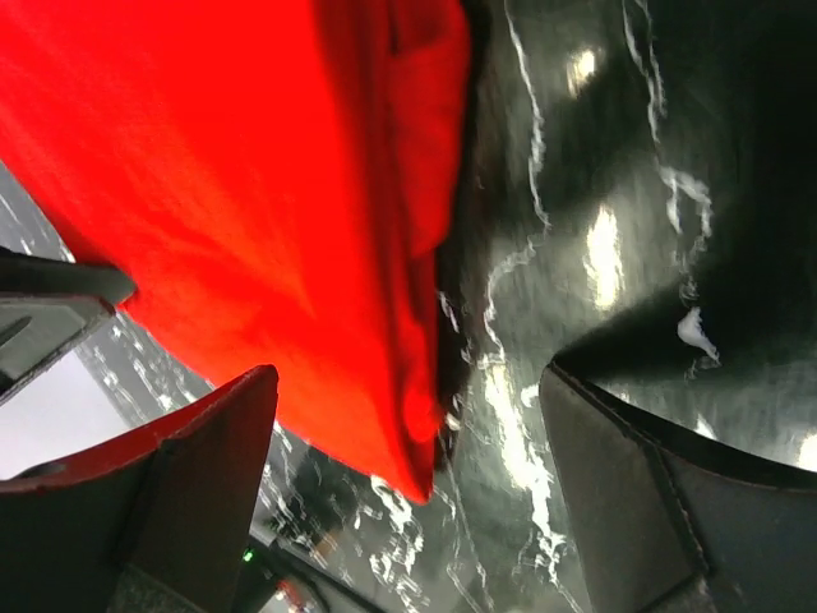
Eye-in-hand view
am I lined up on the red cloth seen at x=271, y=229 to within 0.02 metres
Answer: No
If I'm looking through this camera, how far away is the red cloth? Answer in a sentence.
Answer: In this image, the depth of the red cloth is roughly 0.175 metres.
